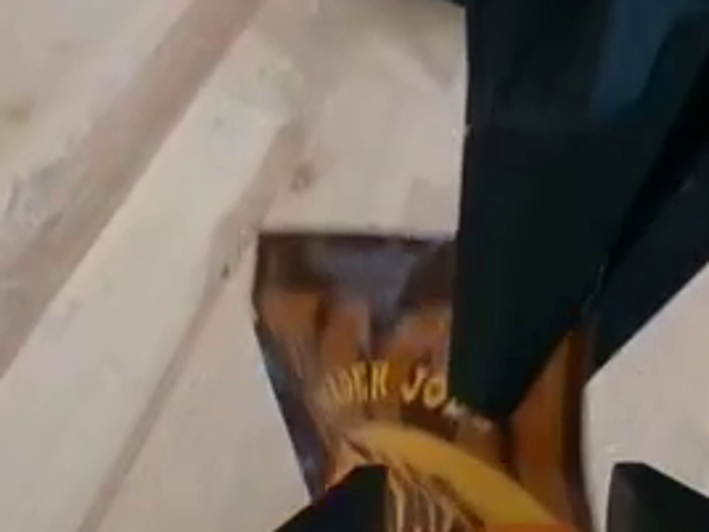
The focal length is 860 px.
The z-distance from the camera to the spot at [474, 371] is 10.5 centimetres.
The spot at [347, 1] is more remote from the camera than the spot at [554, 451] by 31.4 centimetres.
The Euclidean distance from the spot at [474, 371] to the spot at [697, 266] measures 3.0 centimetres.
